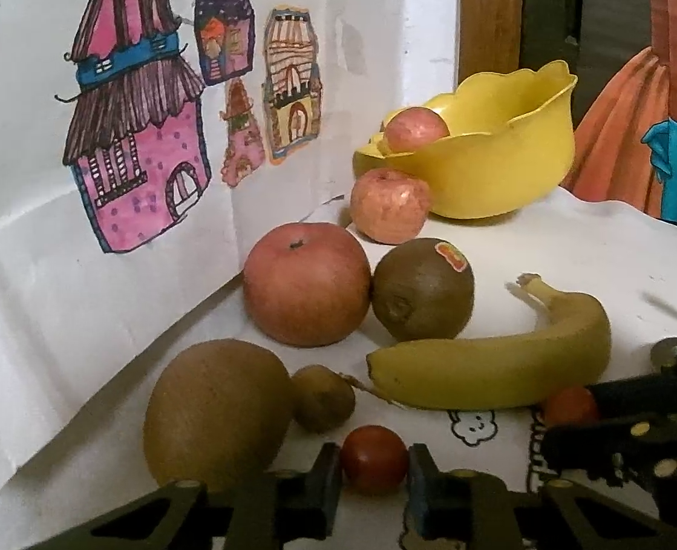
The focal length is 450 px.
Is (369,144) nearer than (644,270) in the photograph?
No

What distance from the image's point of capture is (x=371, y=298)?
0.23m

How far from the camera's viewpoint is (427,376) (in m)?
0.18

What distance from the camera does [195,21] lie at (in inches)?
6.93

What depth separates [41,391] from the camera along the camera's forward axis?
0.391ft

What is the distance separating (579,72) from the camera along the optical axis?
0.65m

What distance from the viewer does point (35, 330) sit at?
121mm

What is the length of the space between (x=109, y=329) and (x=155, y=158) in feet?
0.24

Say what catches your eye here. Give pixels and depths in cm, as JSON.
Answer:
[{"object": "cherry tomato", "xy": [374, 458], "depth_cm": 13.4}]

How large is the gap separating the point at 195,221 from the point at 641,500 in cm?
22.9

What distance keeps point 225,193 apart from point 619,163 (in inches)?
30.89

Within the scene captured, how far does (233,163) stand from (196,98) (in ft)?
0.15

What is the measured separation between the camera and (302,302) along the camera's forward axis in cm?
21.2

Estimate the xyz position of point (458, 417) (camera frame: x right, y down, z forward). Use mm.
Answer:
(53, 62, 186)

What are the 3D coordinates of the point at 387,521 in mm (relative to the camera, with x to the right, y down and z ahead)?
(16, 86, 140)

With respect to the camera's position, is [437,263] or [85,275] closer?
[85,275]

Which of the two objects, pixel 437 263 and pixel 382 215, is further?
pixel 382 215

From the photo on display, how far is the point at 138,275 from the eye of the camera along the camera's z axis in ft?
0.55
